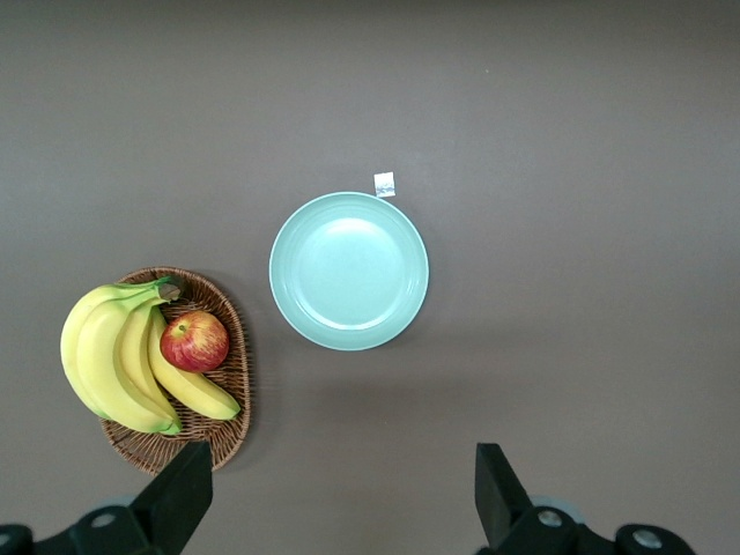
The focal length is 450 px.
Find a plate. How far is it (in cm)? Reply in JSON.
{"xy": [348, 257], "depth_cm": 57.2}
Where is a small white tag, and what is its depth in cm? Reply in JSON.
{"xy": [384, 179], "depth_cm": 56.4}
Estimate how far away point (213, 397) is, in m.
0.583
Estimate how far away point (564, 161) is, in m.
0.550
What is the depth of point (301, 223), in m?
0.567
